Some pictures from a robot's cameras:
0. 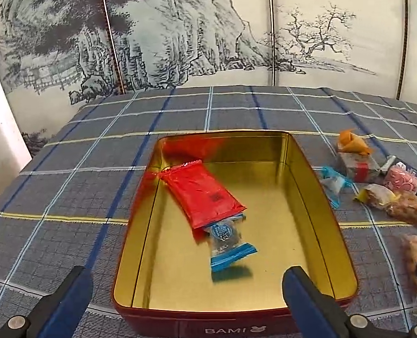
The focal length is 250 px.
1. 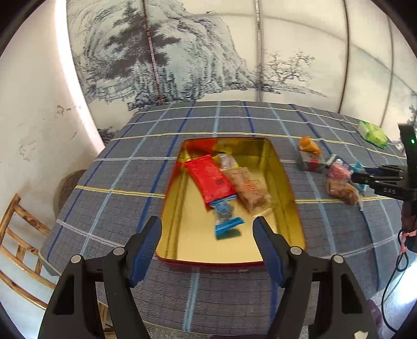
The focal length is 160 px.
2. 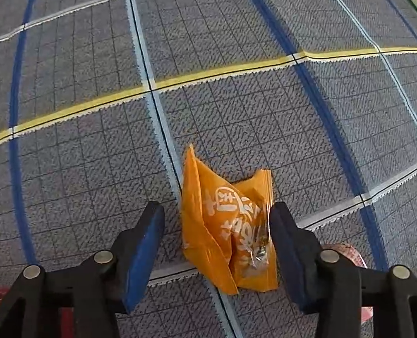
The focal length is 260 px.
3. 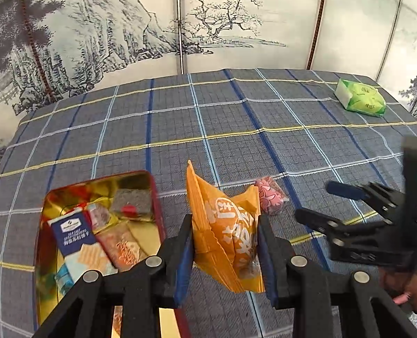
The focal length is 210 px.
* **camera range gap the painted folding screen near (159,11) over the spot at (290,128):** 10.8 cm.
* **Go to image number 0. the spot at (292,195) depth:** 29.7 cm.
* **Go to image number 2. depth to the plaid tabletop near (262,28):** 17.3 cm.
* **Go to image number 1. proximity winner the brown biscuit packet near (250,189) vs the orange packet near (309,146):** The brown biscuit packet.
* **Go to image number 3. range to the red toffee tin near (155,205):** 24.3 cm.
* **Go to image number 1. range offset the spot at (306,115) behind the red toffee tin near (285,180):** 28.2 cm.
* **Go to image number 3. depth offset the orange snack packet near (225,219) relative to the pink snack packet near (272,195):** -16.0 cm.
